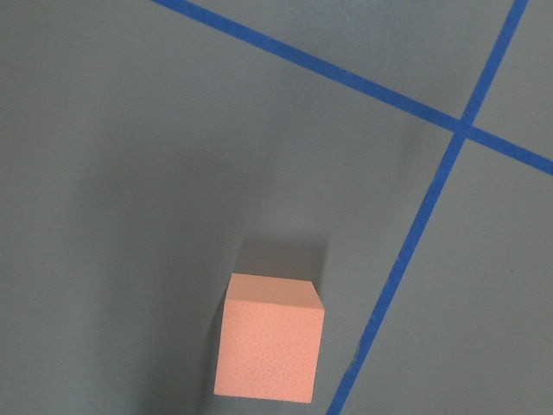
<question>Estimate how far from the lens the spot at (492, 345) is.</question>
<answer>30.9 cm</answer>
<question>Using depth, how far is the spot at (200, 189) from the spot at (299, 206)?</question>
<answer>7.4 cm</answer>
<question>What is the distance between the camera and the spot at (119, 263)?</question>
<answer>29.5 cm</answer>
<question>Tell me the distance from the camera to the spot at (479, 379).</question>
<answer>31.1 cm</answer>
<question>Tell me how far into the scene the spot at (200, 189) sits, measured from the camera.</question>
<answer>29.3 cm</answer>
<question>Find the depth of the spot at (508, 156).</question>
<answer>29.8 cm</answer>
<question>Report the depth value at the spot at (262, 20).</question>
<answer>28.5 cm</answer>
